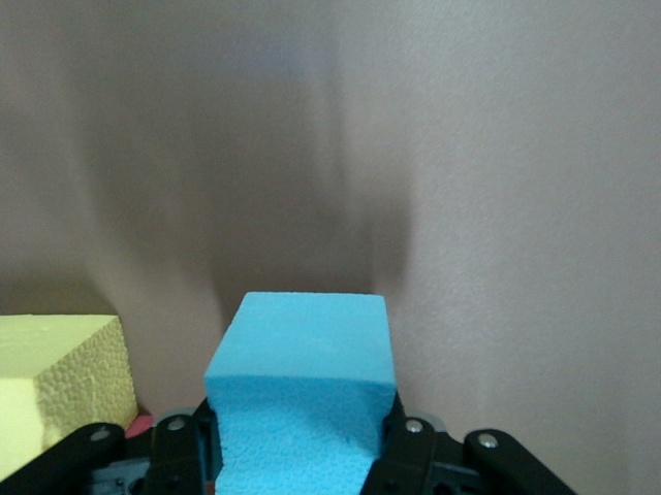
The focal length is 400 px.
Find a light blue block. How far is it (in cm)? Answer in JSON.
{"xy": [300, 378], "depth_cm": 11.7}
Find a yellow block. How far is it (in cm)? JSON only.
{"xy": [65, 373], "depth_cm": 15.9}
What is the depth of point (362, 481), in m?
0.127
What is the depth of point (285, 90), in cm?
16.7
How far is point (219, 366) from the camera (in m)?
0.121
